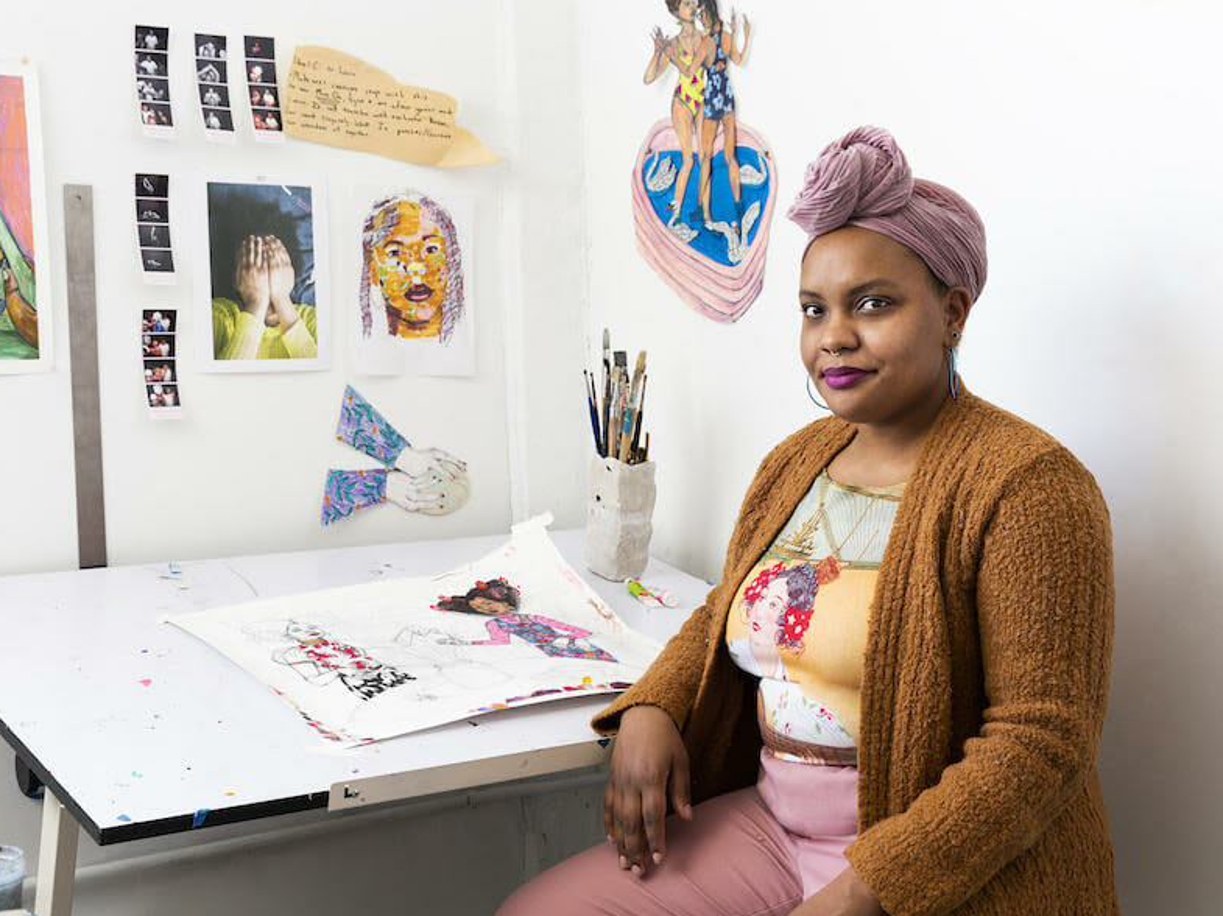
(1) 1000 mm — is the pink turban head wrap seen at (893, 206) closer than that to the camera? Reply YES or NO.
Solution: NO
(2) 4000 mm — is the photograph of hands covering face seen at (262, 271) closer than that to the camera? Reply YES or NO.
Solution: YES
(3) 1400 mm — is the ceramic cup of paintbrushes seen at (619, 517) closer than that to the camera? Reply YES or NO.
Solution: NO
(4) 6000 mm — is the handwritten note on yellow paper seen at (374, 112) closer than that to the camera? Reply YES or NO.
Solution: YES
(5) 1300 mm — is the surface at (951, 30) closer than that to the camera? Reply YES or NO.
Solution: NO
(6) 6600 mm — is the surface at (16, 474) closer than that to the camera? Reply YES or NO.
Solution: YES
